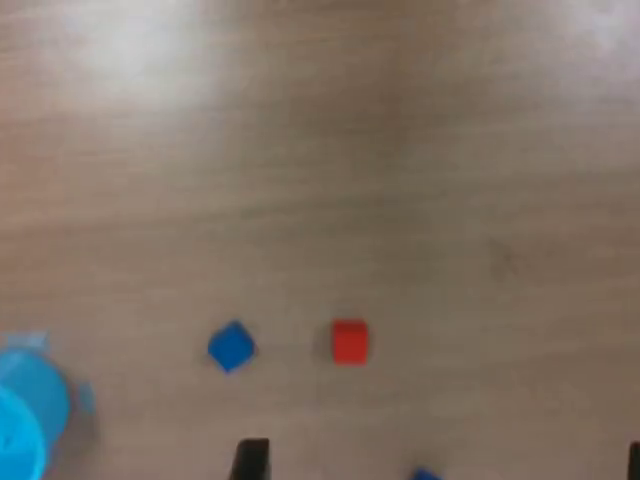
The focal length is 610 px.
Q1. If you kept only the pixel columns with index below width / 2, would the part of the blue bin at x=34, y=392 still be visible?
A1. Yes

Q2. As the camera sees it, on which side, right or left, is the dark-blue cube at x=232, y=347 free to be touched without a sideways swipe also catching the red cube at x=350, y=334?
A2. Left

